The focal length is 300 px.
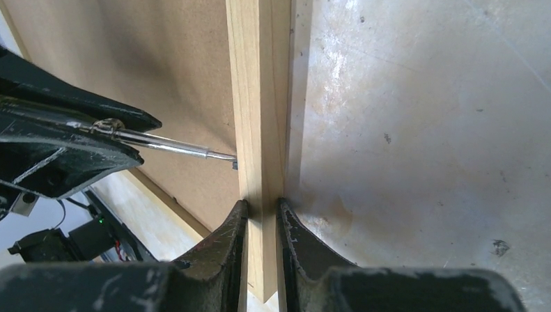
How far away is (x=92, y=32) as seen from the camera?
0.704 ft

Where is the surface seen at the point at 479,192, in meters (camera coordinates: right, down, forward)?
(0.057, 0.010, 0.084)

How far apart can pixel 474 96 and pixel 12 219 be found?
77.5 cm

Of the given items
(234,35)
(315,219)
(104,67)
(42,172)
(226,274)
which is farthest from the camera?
(104,67)

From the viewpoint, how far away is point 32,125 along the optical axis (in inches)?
5.21

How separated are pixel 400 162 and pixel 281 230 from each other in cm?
4.5

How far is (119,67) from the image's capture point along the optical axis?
0.675 ft

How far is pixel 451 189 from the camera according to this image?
89 mm

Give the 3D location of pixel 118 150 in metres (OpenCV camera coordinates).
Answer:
(-0.071, -0.002, 0.135)

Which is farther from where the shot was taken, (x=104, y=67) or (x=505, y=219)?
(x=104, y=67)

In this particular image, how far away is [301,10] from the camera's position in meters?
0.097

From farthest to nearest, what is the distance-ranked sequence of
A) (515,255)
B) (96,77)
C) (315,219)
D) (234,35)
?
(96,77) > (315,219) > (234,35) > (515,255)

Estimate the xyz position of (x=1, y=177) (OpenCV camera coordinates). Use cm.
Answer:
(-14.4, 1.1, 15.5)

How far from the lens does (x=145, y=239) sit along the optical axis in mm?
428

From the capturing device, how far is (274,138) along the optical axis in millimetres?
123

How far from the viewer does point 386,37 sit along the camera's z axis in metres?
0.083

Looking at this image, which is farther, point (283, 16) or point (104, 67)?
point (104, 67)

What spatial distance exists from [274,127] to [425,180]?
0.189ft

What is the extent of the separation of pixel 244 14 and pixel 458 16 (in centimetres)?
6.2

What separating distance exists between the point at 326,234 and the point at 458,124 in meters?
0.078

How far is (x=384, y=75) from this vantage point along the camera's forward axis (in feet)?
0.289

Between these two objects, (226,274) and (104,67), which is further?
(104,67)

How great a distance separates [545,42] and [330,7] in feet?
0.173
